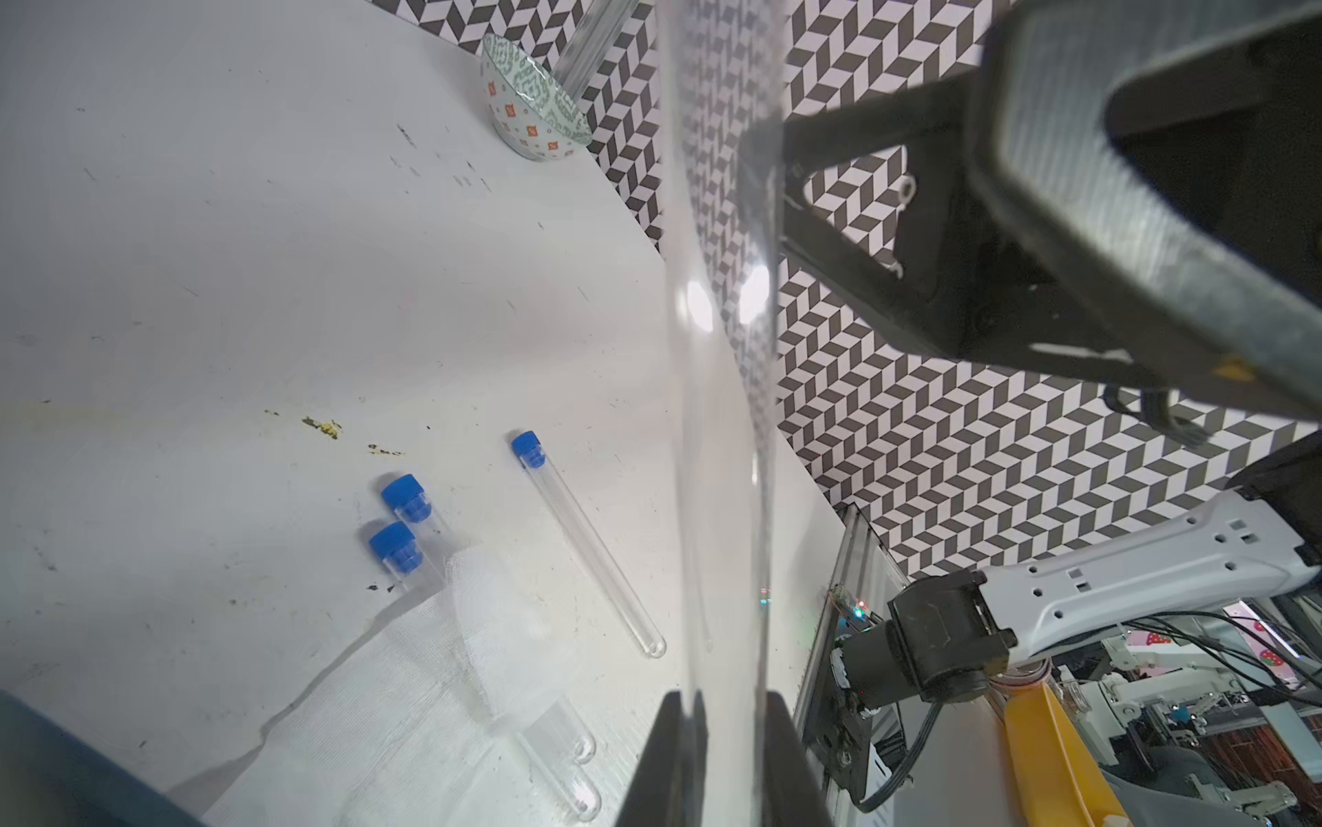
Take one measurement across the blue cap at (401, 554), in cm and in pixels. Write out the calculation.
True span ≈ 2.3 cm
Endpoints: (383, 529), (413, 570)
Span in the image = √((413 - 383)² + (570 - 529)²) = 51 px
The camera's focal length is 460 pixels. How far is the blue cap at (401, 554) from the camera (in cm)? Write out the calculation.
Depth = focal length · true span / span in the image = 460 · 2.3 / 51 = 20.7 cm
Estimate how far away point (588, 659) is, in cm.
26.5
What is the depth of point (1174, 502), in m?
0.572
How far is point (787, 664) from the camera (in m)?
0.403
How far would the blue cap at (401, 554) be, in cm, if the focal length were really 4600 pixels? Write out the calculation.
Depth = focal length · true span / span in the image = 4600 · 2.3 / 51 = 207.5 cm
